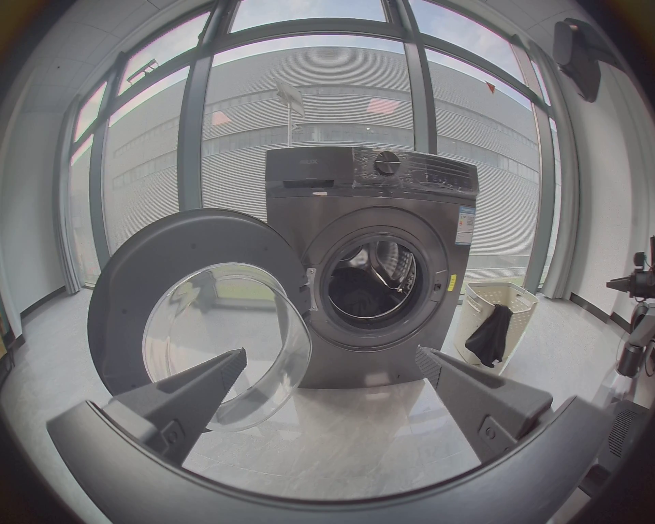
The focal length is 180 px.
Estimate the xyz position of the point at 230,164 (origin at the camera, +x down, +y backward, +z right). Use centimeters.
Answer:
(-62.1, -96.8, -61.9)

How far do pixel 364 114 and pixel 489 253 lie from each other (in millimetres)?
1366

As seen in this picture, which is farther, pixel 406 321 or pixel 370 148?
pixel 406 321

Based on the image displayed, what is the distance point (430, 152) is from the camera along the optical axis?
813 mm

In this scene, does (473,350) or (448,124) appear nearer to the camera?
(473,350)

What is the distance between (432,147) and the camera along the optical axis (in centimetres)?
80.2

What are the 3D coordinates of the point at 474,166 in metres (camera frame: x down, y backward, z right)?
(-0.277, -0.384, 0.435)

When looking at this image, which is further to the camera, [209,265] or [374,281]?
[374,281]

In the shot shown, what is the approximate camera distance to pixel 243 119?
88.3cm

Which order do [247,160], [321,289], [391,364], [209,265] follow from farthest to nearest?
[247,160] → [391,364] → [321,289] → [209,265]

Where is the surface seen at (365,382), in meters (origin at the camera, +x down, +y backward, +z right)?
(0.477, -0.607, 0.154)

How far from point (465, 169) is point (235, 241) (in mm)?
597

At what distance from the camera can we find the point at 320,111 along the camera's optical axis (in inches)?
33.52

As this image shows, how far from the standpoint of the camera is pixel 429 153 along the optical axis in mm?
815

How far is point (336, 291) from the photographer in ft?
2.295

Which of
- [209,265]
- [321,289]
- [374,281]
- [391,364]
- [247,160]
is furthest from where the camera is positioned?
[247,160]

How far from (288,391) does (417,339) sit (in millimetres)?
464

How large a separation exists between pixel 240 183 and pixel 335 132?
25.96 inches

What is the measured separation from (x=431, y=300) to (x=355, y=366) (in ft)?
1.148

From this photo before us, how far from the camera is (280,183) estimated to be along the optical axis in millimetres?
398

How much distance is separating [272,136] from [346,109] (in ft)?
1.542

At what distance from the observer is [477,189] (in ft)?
1.272

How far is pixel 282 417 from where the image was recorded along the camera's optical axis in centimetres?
50.6
